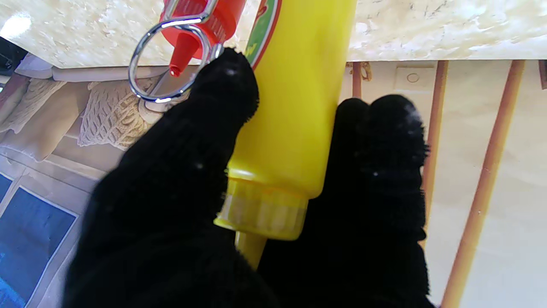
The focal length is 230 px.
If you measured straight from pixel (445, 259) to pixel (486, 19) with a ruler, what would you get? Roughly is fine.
about 23cm
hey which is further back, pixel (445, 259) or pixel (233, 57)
pixel (445, 259)
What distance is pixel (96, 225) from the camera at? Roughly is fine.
about 6cm
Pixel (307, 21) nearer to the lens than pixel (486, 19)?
yes
